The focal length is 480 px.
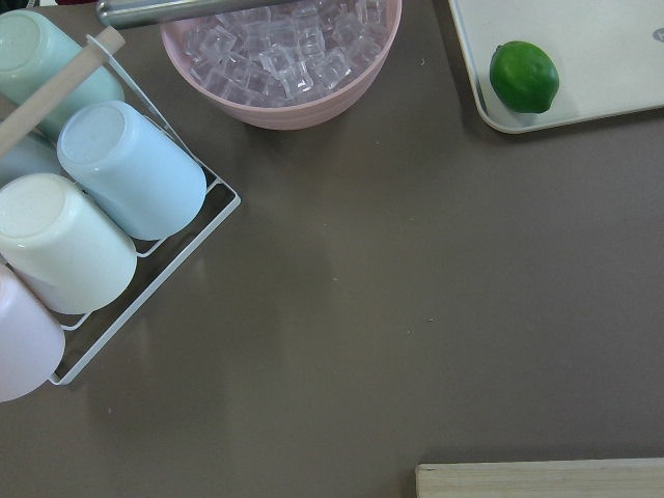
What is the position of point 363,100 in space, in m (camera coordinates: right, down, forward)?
(0.031, -0.149, 0.475)

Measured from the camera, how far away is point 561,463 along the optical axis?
0.373 meters

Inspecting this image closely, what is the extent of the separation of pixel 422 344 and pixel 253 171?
0.738ft

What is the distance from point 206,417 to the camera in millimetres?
411

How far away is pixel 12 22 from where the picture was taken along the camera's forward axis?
0.325 meters

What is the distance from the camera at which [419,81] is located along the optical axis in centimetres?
47.6

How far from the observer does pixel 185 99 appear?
0.488 m

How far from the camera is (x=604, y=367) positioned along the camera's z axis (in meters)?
0.402

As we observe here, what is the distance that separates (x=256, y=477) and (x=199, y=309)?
0.493 feet

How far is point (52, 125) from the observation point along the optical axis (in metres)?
0.346

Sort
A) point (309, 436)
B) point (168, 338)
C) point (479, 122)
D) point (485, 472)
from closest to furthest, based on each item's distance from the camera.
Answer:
point (485, 472) < point (309, 436) < point (168, 338) < point (479, 122)

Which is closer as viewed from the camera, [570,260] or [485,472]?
[485,472]

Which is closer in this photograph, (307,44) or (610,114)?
(307,44)

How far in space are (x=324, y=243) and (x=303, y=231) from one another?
0.022 m

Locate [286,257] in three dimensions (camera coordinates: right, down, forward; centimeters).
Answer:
(-4.2, 0.5, 44.1)

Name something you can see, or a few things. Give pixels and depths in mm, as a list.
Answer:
- pink ice bowl (281, 51): 417 mm

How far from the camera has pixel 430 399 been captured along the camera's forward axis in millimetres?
404

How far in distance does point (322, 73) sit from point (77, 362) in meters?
0.328
